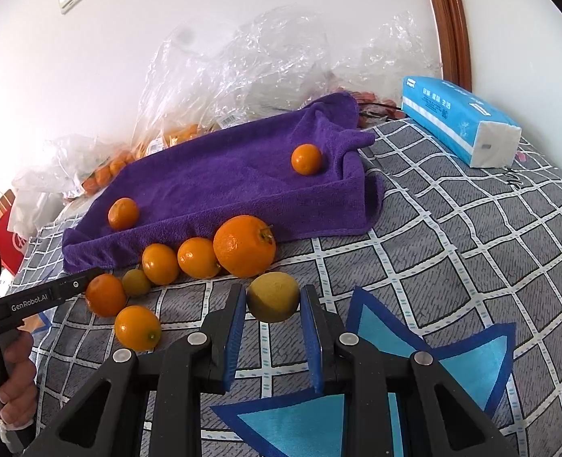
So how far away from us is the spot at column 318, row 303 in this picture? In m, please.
0.102 m

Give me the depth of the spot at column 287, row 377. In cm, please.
11.6 cm

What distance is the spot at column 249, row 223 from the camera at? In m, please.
0.164 m

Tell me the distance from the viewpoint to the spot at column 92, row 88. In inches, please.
15.6 in

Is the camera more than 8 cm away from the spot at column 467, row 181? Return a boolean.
true

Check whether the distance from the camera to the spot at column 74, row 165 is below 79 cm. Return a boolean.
true

